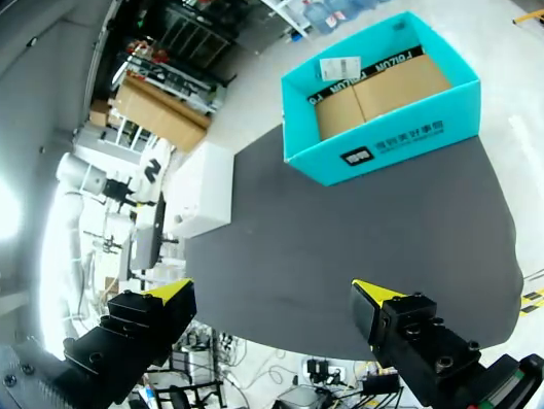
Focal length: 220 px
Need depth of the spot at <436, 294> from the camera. Close to 28.5cm.
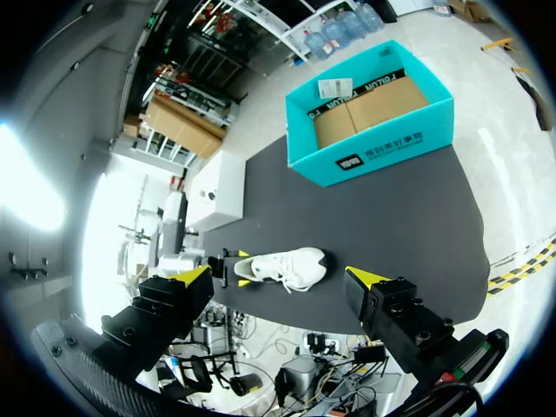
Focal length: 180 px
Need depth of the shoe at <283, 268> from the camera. Close to 45.7cm.
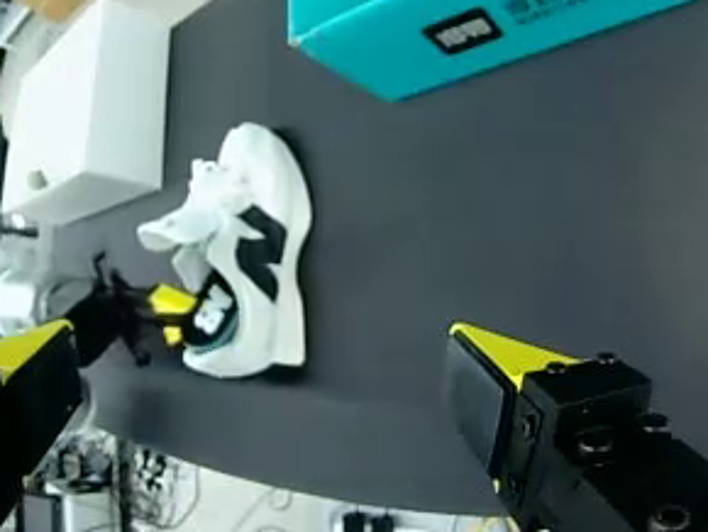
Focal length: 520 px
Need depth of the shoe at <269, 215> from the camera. Close to 53.9cm.
